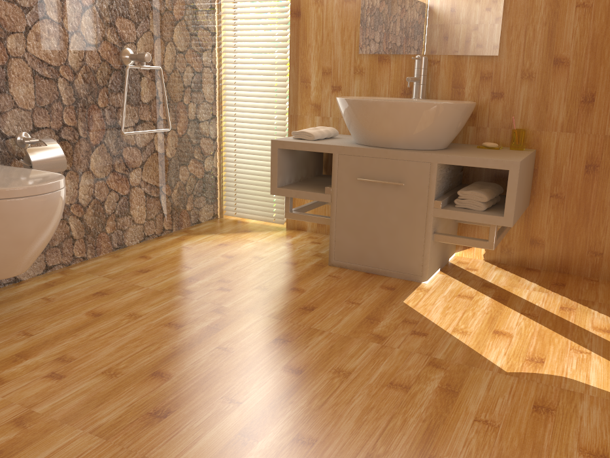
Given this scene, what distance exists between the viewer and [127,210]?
2885 millimetres

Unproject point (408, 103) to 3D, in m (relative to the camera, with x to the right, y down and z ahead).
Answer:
(0.43, -0.52, 2.39)

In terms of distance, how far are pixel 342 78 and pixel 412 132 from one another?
75cm

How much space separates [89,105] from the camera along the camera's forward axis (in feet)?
8.49

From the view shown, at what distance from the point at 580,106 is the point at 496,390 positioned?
149 cm

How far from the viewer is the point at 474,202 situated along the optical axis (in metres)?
2.42

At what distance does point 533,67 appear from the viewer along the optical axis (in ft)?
8.55

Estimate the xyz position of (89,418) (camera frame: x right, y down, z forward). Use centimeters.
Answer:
(-55, 48, 150)

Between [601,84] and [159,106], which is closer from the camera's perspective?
[601,84]

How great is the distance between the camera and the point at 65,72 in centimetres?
245

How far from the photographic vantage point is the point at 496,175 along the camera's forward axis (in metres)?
2.78

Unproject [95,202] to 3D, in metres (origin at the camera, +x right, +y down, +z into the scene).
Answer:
(-0.97, -0.12, 2.70)

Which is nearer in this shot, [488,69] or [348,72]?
[488,69]

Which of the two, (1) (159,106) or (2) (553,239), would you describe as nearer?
(2) (553,239)

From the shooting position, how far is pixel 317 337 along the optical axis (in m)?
1.98

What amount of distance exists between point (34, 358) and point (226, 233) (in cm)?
157

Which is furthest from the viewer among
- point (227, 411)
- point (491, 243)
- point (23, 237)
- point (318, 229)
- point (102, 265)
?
point (318, 229)

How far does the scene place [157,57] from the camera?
2.92 metres

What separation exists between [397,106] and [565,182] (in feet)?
2.93

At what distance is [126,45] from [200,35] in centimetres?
56

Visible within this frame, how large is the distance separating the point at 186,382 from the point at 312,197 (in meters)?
1.25

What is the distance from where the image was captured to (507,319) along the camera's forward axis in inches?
85.7

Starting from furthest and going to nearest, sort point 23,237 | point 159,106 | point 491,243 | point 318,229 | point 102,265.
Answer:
point 318,229 → point 159,106 → point 102,265 → point 491,243 → point 23,237
